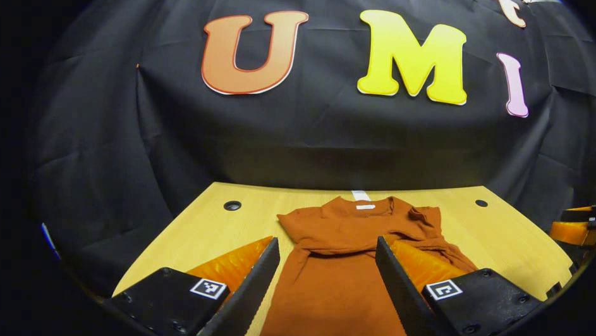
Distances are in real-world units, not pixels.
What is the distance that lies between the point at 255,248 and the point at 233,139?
503 millimetres

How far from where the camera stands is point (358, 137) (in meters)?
0.525

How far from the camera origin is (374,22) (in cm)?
38.1

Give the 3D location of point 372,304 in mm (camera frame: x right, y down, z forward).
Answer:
(103, 250, 235)

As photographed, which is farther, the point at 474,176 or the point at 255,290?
the point at 474,176

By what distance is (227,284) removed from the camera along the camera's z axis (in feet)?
0.286

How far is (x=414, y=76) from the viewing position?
426mm

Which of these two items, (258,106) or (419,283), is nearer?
(419,283)

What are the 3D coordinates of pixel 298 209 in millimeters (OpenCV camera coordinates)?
(-1, 124, 529)

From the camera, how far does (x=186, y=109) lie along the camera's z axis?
0.541 metres

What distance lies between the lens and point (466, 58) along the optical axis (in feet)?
1.187

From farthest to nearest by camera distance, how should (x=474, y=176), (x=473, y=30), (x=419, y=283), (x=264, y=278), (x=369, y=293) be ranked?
(x=474, y=176), (x=473, y=30), (x=369, y=293), (x=264, y=278), (x=419, y=283)

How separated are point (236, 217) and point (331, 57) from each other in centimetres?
53.8

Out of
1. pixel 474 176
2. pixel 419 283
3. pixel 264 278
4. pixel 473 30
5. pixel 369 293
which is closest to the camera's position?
pixel 419 283

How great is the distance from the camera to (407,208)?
0.500 m

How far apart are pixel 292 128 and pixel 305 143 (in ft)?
0.195

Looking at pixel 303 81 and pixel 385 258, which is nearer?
pixel 385 258

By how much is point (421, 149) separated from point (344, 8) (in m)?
0.530

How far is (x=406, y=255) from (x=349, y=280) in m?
0.245

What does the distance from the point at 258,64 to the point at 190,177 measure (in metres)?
0.504

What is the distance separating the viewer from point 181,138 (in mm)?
606

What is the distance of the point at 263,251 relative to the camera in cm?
12.5

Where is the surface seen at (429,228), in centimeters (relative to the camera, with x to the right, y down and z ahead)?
(30.5, 17.3, 38.8)
